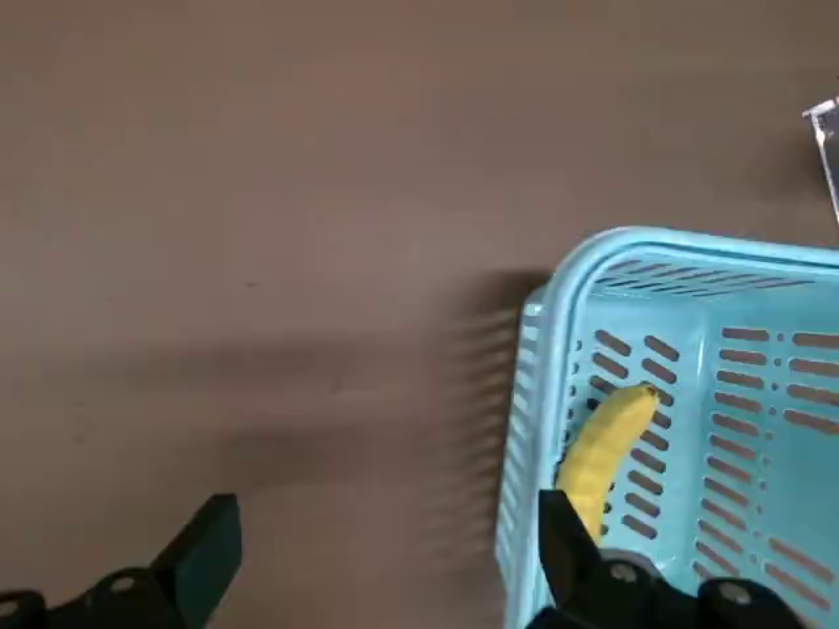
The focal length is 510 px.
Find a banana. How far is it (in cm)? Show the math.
Pixel: (607, 438)
Opposite edges: (572, 442), (621, 463)
Span in pixels = sqrt((621 - 572)^2 + (463 - 442)^2) = 53 px
True span ≈ 3.6 cm
Depth = focal length * true span / span in pixels = 510 * 3.6 / 53 = 34.6 cm
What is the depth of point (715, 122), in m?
0.405
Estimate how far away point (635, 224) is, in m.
0.403
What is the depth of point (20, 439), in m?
0.376
